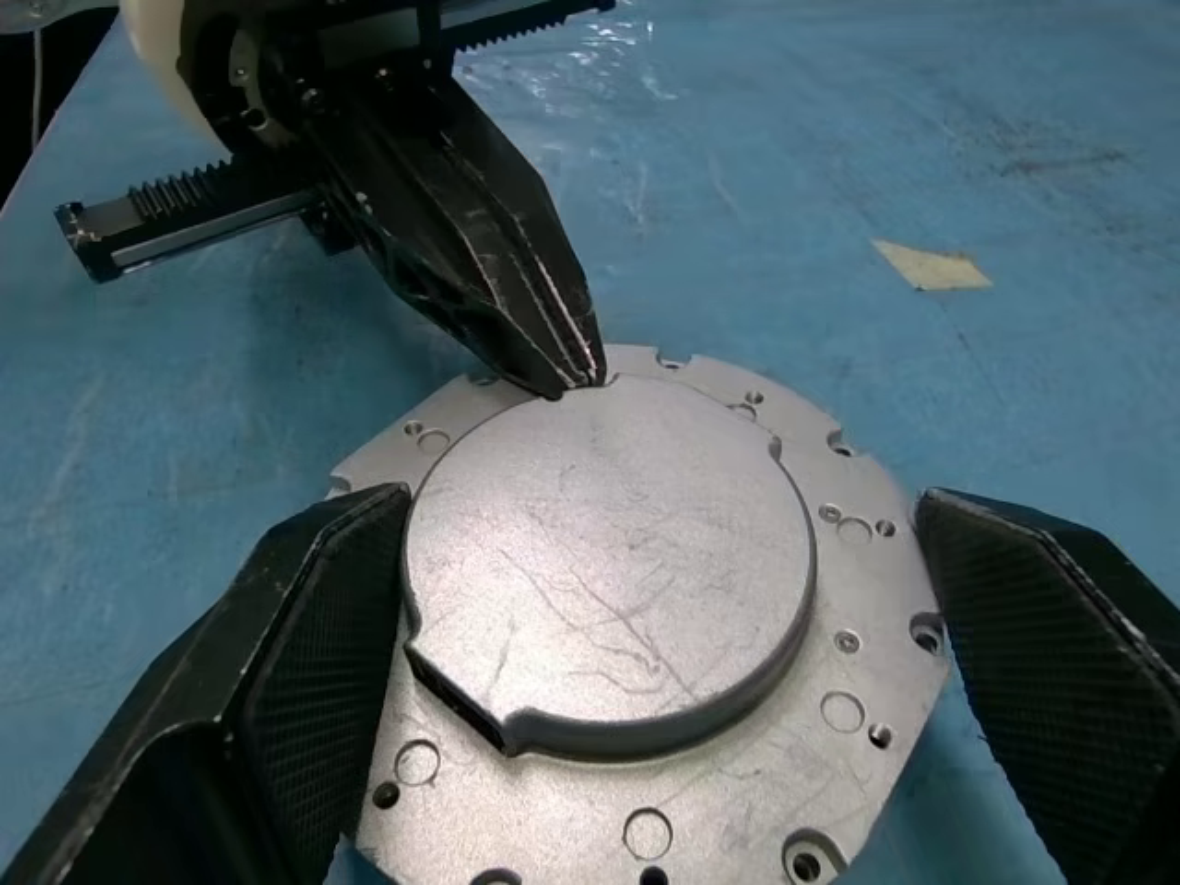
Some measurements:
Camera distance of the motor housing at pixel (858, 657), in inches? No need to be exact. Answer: Its depth is about 3in.
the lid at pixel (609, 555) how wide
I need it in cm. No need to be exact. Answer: 5cm or so.
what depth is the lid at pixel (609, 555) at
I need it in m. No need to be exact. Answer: The lid at pixel (609, 555) sits about 0.09m away.
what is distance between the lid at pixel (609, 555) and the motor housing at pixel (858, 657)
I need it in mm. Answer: Best guess: 32mm.
